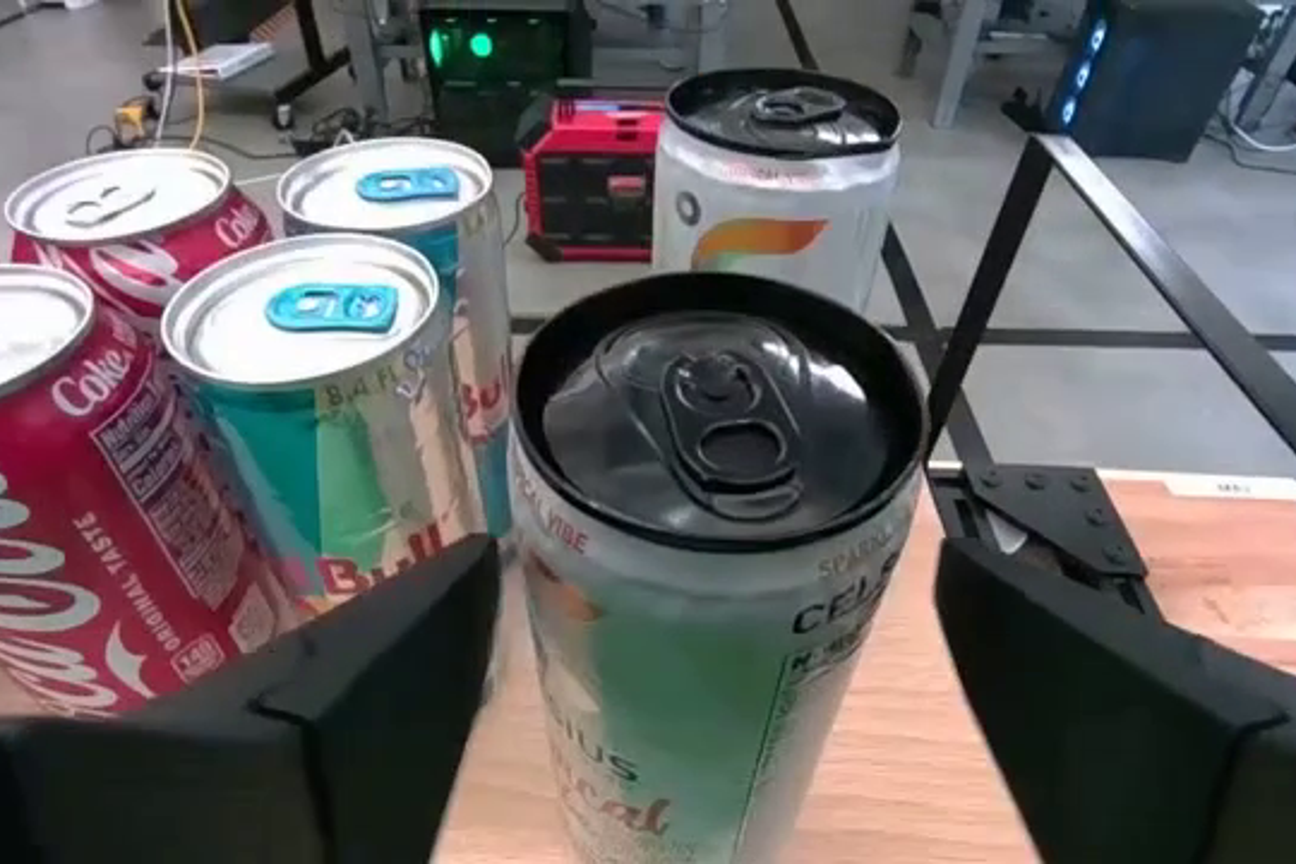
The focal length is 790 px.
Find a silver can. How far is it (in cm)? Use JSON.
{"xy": [308, 325], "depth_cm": 14.7}
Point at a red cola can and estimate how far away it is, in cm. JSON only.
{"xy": [61, 531], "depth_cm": 16.3}
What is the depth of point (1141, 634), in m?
0.07
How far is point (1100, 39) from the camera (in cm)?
232.8
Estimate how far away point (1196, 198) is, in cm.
234.4
